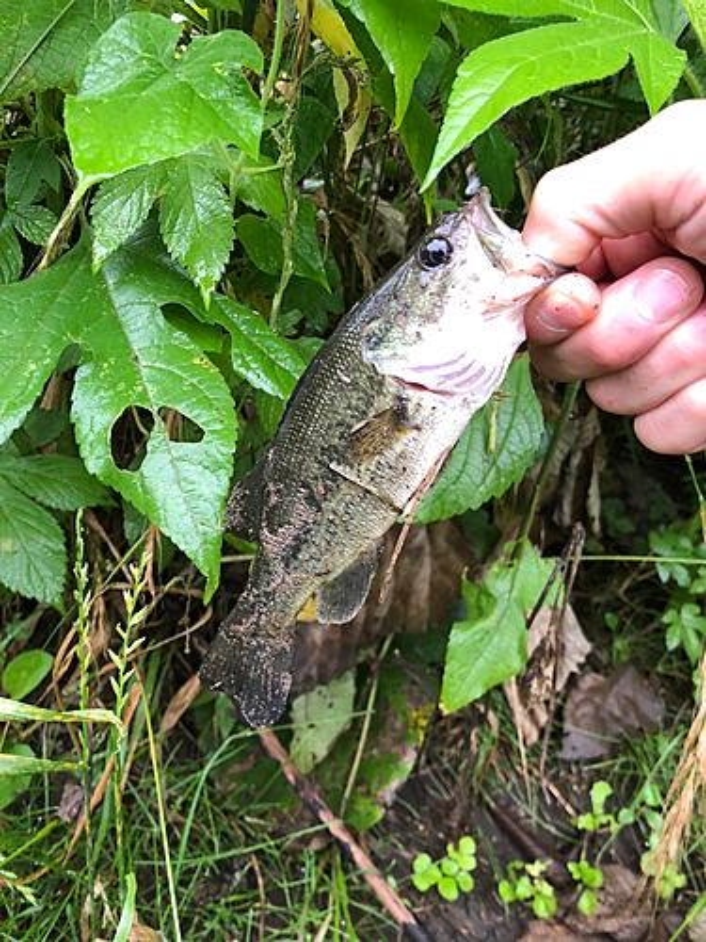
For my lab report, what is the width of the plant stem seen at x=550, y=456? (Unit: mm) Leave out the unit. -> 3
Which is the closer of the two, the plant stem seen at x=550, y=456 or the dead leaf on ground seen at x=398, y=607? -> plant stem
